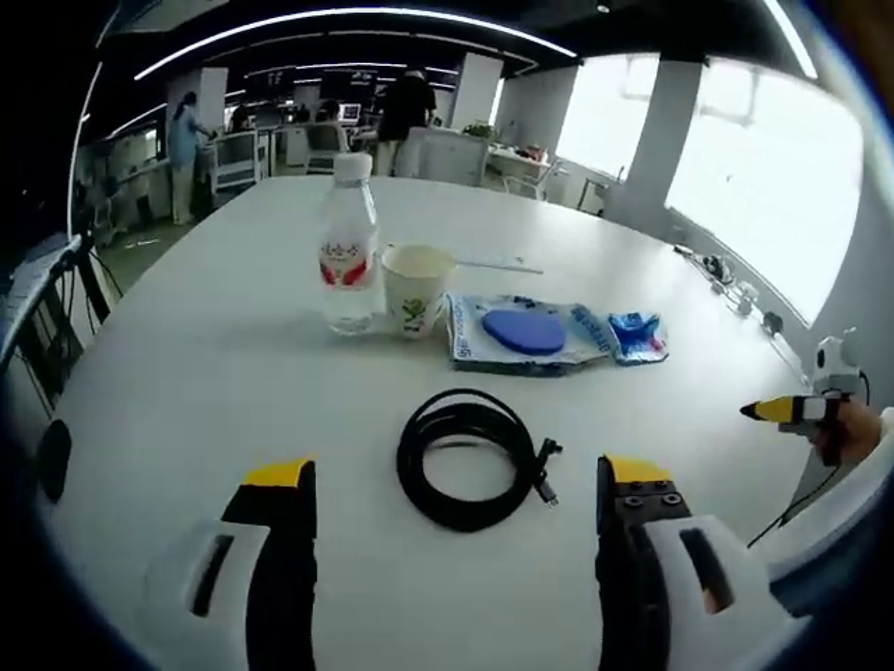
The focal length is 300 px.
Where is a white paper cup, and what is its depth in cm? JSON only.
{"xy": [426, 285], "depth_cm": 25.9}
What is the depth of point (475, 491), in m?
0.196
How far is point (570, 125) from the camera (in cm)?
332.9
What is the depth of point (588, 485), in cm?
21.0
